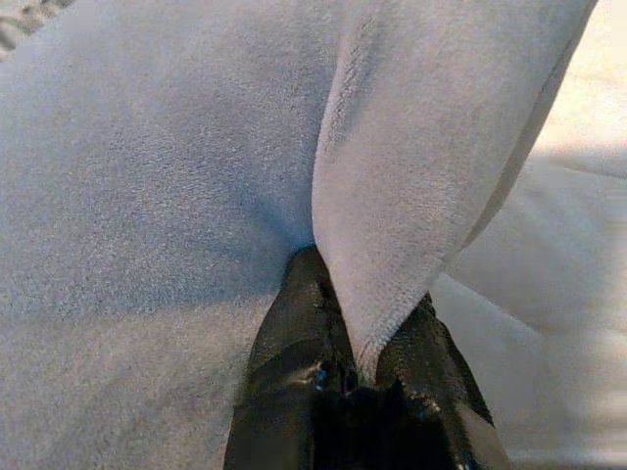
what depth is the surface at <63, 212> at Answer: 0.082 meters
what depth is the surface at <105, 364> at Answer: 0.074 meters
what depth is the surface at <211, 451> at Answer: 0.072 meters
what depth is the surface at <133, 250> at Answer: 0.082 meters
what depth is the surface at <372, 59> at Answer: 0.074 meters
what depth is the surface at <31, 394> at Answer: 0.071 meters
